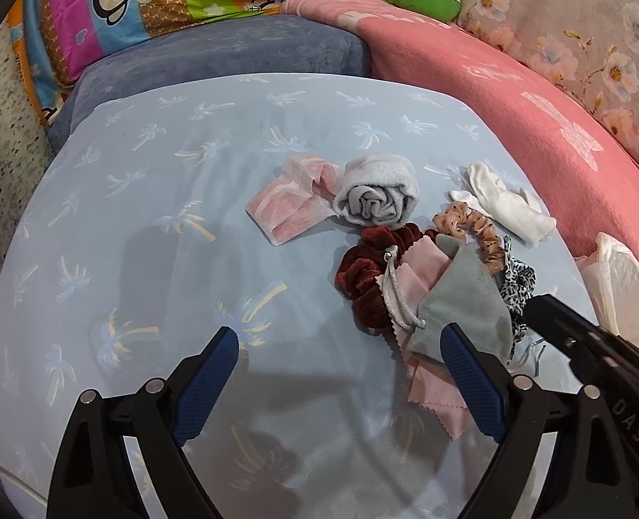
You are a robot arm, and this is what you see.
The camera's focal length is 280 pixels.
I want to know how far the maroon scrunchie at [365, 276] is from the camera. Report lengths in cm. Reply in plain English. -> The maroon scrunchie at [365, 276] is at a depth of 16.0 cm.
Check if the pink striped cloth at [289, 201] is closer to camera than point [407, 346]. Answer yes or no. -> no
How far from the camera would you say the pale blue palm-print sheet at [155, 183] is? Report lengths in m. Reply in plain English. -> The pale blue palm-print sheet at [155, 183] appears at a camera distance of 0.210 m.
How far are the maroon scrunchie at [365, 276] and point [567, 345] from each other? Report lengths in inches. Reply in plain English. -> The direct distance between the maroon scrunchie at [365, 276] and point [567, 345] works out to 4.8 in.
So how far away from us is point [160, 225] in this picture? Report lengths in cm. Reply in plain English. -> The estimated depth of point [160, 225] from the camera is 18.9 cm.
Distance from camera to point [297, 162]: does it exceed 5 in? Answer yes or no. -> yes
